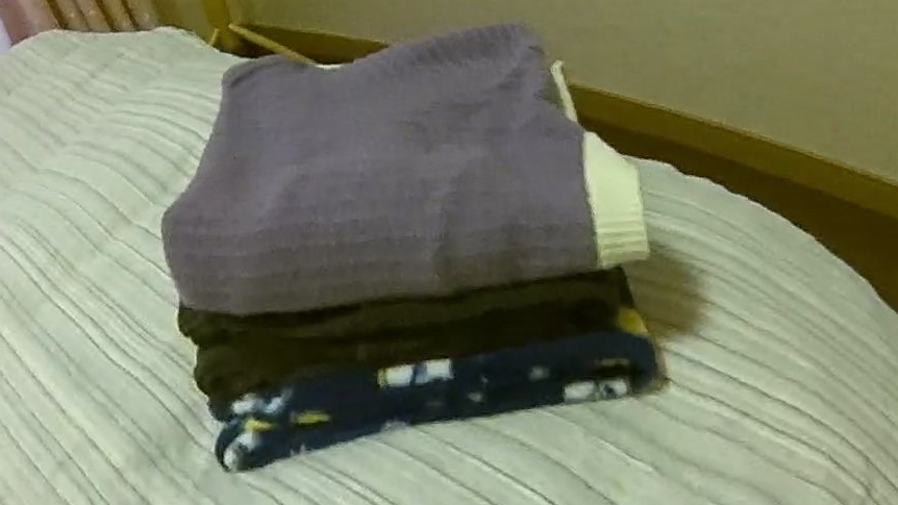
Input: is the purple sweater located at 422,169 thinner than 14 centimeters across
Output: nope
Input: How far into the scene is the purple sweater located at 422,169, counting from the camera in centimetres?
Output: 50.0 centimeters
